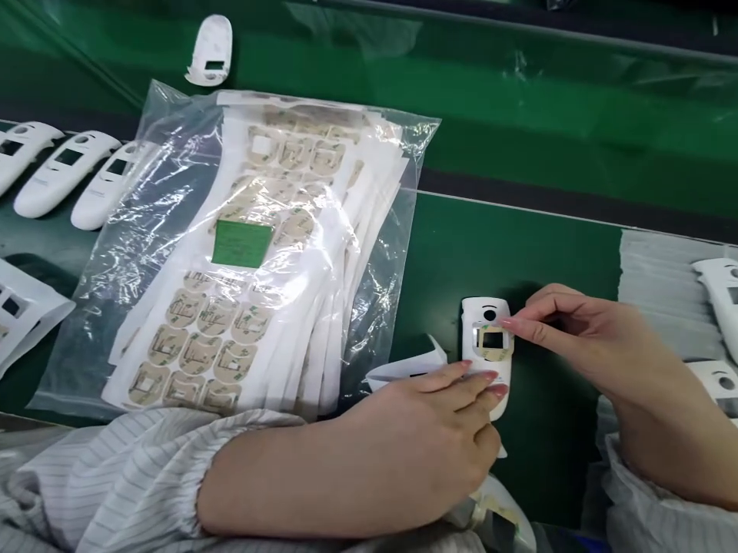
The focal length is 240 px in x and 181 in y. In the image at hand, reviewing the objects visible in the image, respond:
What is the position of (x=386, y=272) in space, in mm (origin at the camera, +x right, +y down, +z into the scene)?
(18, -5, 232)

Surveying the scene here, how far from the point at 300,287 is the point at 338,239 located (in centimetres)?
6.6

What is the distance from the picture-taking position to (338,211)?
219 mm

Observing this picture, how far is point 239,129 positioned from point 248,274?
182 millimetres

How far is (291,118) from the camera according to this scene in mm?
222

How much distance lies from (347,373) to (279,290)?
0.381 ft

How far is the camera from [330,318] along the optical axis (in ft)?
0.705

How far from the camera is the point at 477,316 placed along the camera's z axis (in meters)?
0.210

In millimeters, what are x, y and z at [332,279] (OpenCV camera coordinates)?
(-32, 3, 217)

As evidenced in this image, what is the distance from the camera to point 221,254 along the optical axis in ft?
0.710

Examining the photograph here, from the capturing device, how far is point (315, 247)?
21.2 centimetres

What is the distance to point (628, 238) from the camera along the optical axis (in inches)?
8.70

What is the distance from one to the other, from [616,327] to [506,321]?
0.206 feet

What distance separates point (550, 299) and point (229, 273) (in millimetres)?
268

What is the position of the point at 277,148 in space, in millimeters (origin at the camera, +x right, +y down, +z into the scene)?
(-85, -161, 228)

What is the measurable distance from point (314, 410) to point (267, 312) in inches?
4.55

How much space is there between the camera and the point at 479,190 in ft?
0.782

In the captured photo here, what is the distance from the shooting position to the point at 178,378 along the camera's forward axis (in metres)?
0.208
